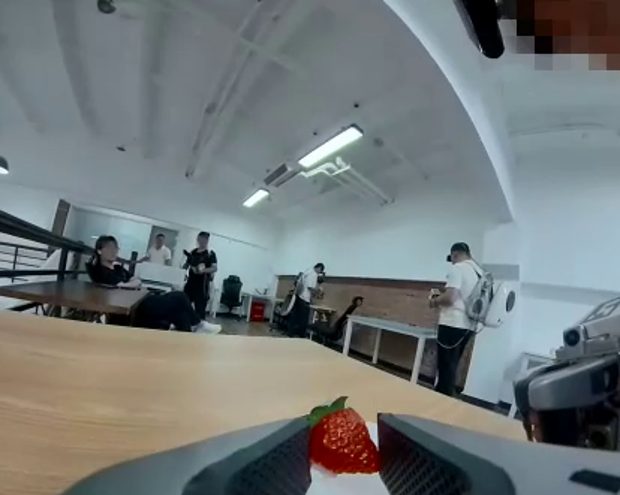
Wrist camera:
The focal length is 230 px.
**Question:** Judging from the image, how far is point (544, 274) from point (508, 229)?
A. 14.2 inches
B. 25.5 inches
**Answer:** B

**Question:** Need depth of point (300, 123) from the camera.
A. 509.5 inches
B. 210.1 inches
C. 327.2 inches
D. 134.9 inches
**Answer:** D

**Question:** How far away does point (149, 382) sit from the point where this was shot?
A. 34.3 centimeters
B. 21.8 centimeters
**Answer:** B

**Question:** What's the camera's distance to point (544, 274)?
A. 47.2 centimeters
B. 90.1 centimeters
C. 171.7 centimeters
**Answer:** C

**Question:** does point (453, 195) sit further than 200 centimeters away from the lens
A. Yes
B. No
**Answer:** A

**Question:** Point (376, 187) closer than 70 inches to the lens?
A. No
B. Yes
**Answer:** A

